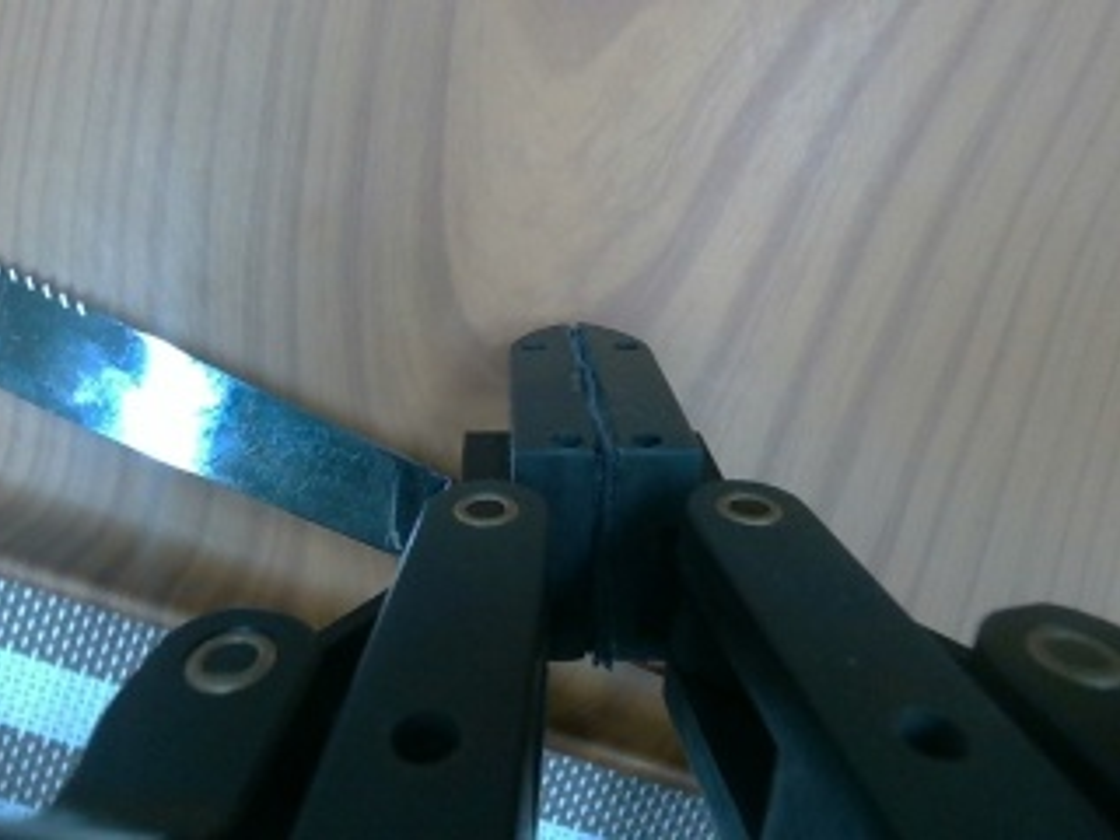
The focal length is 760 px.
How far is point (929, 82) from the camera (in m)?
0.109
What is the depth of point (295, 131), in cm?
10.5
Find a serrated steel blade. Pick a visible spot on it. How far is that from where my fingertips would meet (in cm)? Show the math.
Where the fingertips would meet: at (589, 433), depth ≈ 11.2 cm
Serrated steel blade: at (131, 376), depth ≈ 10.5 cm
Ahead = object depth - fingertip depth = 10.5 - 11.2 = -0.7 cm
Right of the fingertips ≈ -6.4 cm
Down from the fingertips ≈ -0.8 cm
Straight-line distance = √(ahead² + right² + down²) = √((-0.7)² + (-6.4)² + (-0.8)²) = 6.5 cm
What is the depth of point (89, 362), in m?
0.105
